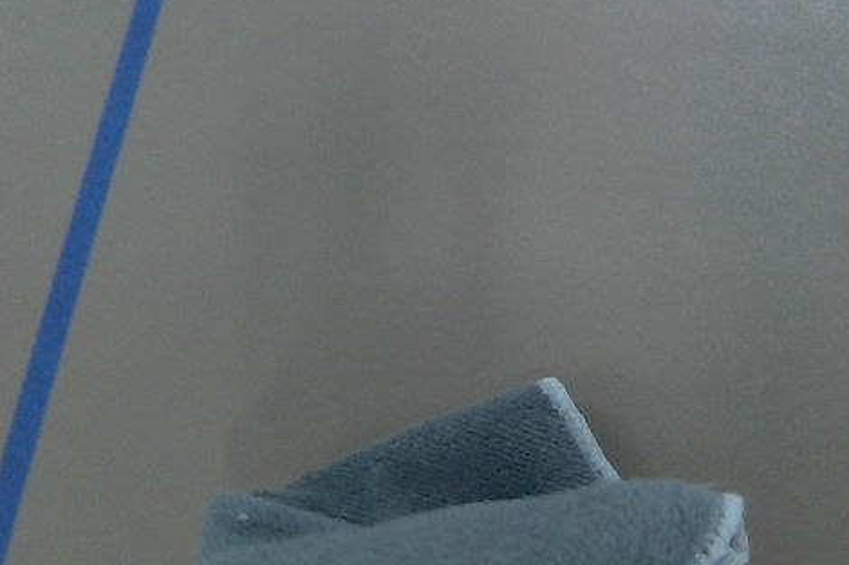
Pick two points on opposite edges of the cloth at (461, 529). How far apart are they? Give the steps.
True span ≈ 14.2 cm
Opposite edges: (205, 529), (743, 529)
Span in pixels = 743 - 205 = 538 px
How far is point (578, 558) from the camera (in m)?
0.189
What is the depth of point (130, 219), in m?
0.270
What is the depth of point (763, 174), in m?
0.261
